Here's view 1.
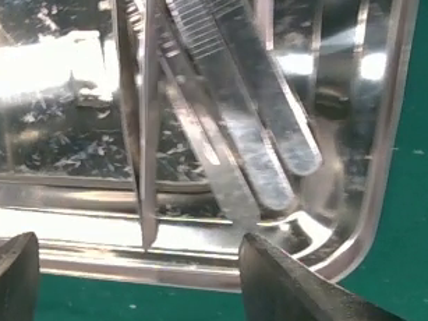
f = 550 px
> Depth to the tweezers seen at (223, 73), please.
17.2 centimeters.
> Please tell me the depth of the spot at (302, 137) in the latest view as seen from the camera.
17.9 centimeters.
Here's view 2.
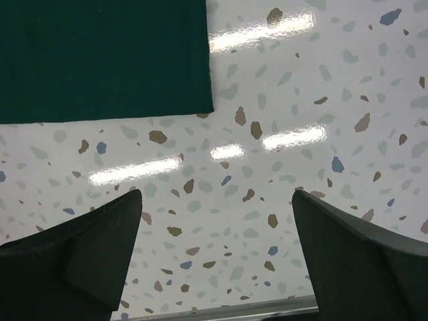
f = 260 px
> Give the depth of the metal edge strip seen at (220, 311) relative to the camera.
39.1 centimeters.
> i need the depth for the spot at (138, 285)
38.4 centimeters.
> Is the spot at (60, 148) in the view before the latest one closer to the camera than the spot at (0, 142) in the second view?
Yes.
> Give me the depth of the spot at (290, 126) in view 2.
29.3 centimeters.
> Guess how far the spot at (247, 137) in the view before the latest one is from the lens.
18.0 centimeters.
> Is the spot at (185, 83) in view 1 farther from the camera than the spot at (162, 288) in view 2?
No.
